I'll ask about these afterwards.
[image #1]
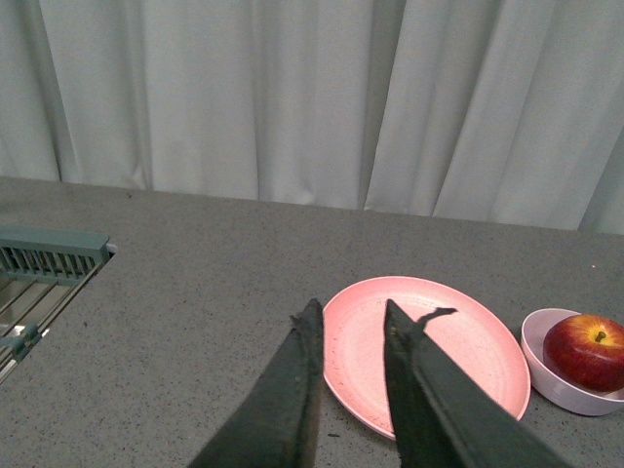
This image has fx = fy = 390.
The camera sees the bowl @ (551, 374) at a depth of 38.2 centimetres.
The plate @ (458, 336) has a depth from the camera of 47.0 centimetres.
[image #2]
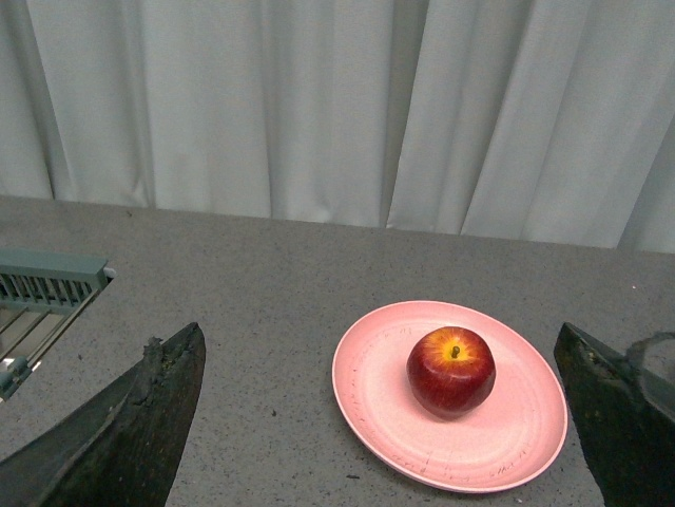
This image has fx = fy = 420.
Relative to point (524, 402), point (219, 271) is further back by 18.5 centimetres.
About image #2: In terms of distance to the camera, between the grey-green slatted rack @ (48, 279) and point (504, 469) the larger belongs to the grey-green slatted rack @ (48, 279).
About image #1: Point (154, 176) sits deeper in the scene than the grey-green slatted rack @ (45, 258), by 12.5 centimetres.
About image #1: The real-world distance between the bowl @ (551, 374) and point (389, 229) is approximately 35.5 centimetres.
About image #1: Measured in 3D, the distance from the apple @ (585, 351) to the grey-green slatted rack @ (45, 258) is 74.9 centimetres.
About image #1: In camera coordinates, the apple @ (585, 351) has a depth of 38.0 centimetres.
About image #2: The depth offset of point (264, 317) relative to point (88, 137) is -16.2 centimetres.
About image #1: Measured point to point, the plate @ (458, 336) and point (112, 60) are 67.8 centimetres apart.
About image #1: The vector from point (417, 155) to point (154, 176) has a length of 49.5 centimetres.
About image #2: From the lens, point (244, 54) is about 59.7 centimetres away.
